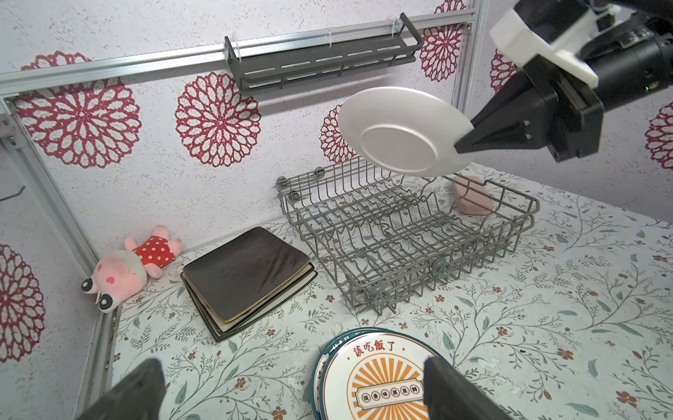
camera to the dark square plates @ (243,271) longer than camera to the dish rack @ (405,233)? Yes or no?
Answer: No
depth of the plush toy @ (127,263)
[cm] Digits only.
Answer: 52.5
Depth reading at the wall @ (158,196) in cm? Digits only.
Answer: 61.8
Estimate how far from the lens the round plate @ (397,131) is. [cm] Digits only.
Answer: 34.9
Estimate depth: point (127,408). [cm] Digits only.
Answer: 6.0
